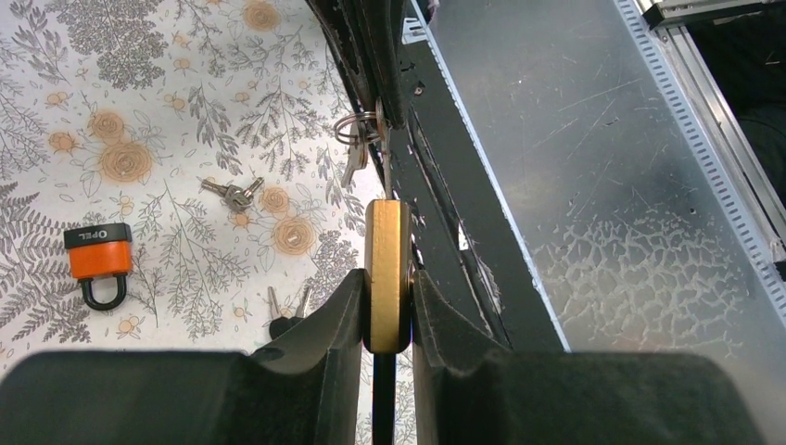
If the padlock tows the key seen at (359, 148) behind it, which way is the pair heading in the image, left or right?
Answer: left
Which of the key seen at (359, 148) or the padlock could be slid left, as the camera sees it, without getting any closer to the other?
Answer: the padlock
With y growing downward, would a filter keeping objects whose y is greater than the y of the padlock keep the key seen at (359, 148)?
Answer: no
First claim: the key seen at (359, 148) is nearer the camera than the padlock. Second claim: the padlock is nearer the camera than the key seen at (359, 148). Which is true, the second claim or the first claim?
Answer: the first claim
